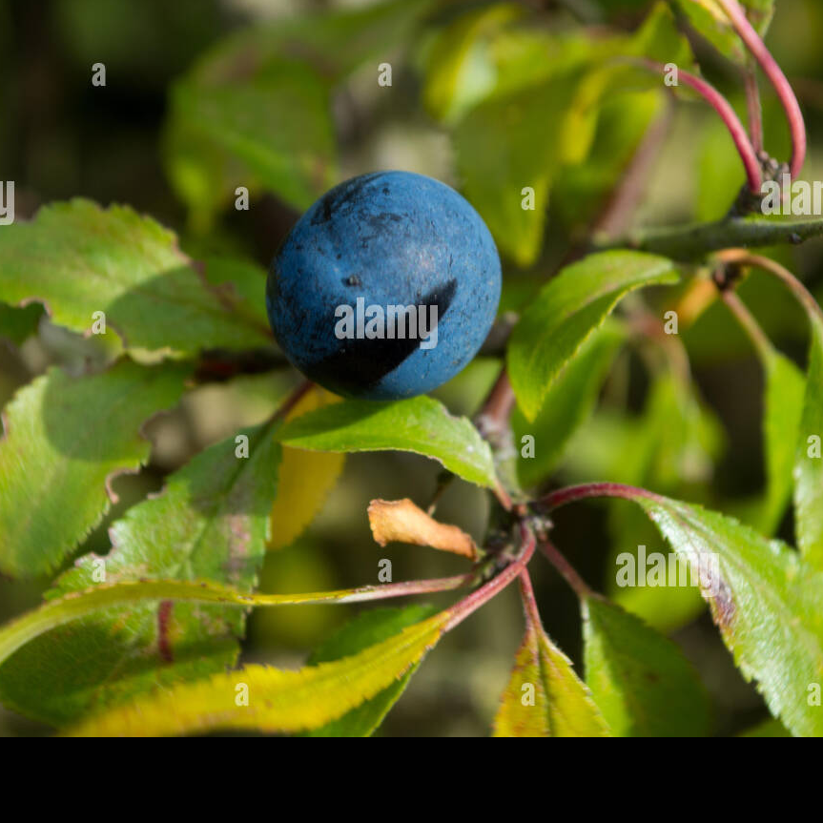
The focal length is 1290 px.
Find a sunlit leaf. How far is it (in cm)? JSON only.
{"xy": [271, 693], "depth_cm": 6.3}
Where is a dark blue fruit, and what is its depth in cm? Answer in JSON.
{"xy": [385, 286], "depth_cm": 6.5}
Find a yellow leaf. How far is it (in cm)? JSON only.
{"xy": [99, 600], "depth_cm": 6.3}
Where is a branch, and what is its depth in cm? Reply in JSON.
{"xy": [721, 236], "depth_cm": 7.4}
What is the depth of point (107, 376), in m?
0.08
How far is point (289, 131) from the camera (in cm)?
9.5
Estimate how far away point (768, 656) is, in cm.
7.1
